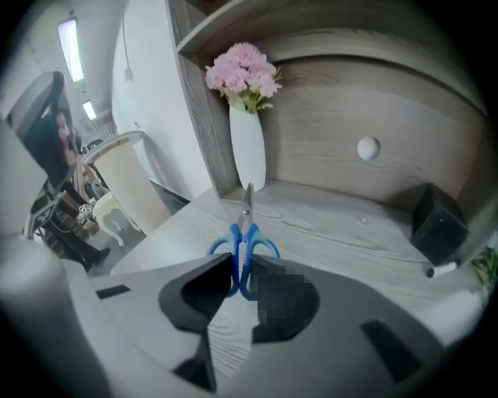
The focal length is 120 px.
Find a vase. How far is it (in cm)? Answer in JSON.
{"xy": [246, 131], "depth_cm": 22.0}
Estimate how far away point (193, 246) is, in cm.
19.8
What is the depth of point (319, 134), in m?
0.205
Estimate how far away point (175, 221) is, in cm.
26.5
